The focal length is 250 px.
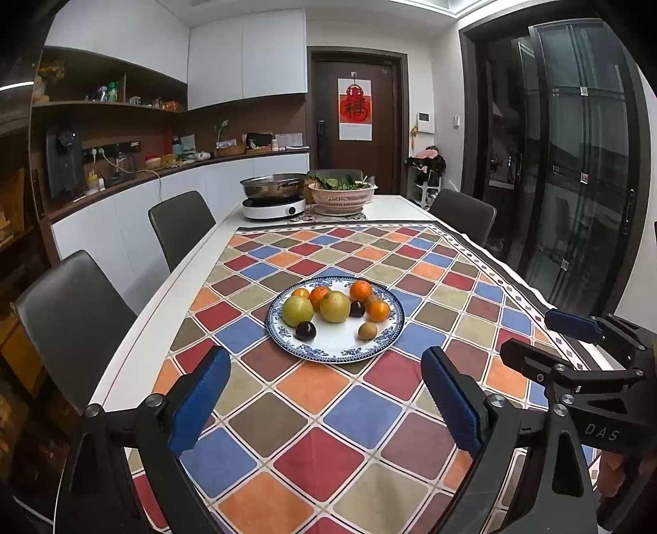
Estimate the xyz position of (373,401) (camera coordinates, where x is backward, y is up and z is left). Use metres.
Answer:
(-0.268, -0.143, -0.056)

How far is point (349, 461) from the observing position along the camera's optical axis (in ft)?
0.67

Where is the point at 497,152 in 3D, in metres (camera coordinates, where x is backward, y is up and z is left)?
(-1.954, 1.332, -1.804)

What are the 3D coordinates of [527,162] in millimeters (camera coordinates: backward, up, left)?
(-1115, 758, -1306)

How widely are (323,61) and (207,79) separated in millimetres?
1126

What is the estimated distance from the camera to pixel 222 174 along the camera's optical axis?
6.027 ft

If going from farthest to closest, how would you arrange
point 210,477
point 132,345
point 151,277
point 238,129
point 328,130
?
point 328,130
point 238,129
point 151,277
point 132,345
point 210,477

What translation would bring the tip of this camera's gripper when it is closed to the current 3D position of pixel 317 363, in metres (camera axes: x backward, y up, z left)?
(-0.193, -0.077, 0.011)

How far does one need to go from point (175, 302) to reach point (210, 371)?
43.6 cm

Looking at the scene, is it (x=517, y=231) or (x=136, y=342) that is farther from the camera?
(x=517, y=231)

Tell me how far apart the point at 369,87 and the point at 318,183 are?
185.6cm

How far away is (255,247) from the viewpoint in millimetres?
679

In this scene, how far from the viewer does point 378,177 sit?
7.943ft

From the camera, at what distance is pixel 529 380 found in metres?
0.25

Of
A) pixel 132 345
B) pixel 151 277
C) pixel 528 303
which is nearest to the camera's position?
pixel 132 345

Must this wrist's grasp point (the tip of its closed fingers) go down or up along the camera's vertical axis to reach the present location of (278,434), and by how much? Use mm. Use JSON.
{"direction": "down", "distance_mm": 132}

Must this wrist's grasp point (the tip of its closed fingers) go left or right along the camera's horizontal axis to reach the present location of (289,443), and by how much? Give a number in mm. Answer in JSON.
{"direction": "left", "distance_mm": 38}

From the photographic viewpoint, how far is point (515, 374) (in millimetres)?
269

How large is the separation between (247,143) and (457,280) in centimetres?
208.7

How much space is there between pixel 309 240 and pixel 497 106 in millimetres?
2489

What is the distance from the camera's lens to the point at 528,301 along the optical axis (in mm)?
416

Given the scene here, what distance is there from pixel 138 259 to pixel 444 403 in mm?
1312

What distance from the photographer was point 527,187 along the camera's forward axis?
1167mm

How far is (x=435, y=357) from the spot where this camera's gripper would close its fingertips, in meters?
0.06

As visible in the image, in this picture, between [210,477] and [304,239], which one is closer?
[210,477]

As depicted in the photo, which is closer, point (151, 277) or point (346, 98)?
point (151, 277)

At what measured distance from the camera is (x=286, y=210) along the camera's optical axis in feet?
2.83
